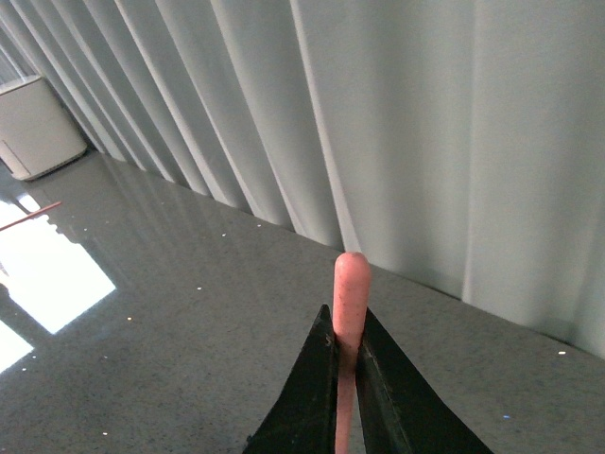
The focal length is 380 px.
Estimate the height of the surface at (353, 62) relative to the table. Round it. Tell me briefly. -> It's 12 inches up.
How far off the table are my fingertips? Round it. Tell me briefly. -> The tips are 14 inches up.
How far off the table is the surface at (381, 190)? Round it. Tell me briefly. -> It's 6 inches up.
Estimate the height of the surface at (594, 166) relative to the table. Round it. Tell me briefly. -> Its height is 8 inches.
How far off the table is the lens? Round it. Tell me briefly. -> It's 17 inches up.
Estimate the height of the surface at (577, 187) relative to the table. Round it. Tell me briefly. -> It's 8 inches up.
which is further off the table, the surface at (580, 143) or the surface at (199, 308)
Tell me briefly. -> It's the surface at (580, 143).
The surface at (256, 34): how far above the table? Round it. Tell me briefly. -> Its height is 14 inches.
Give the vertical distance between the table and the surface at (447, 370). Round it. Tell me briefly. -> Its height is 0 inches.
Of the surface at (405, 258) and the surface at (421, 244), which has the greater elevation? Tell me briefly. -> The surface at (421, 244) is higher.
